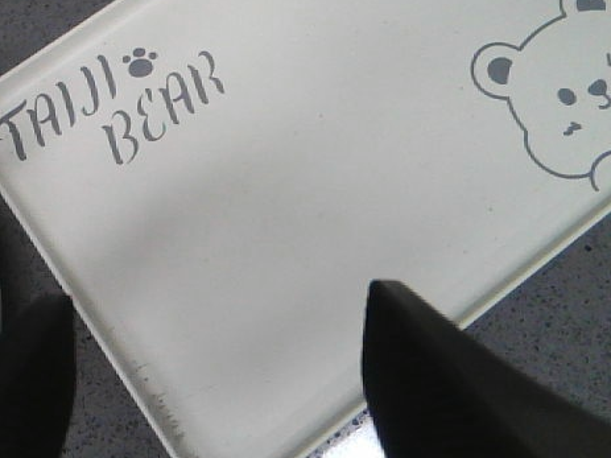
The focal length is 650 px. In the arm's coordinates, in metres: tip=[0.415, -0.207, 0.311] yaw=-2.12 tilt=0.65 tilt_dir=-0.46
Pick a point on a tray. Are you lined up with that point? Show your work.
Tray: pixel (384, 81)
Spot straight below the gripper: (236, 340)
Error right in the picture ≈ 0.086 m
Error up in the picture ≈ 0.147 m
Picture right, in the arm's axes = (cos(yaw), sin(yaw)) = (cos(-2.12), sin(-2.12)) = (-0.522, -0.853)
Picture up, in the arm's axes = (-sin(yaw), cos(yaw)) = (0.853, -0.522)
Move = error right * picture right + error up * picture up = 0.086 * (-0.522, -0.853) + 0.147 * (0.853, -0.522) = (0.080, -0.150) m
Goal = tip + move = (0.415, -0.207) + (0.080, -0.150) = (0.495, -0.357) m
Distance to move = sqrt(0.080^2 + (-0.150)^2) = 0.170 m
Lined up (within 0.02 m)? 0.170 >= 0.02, so no
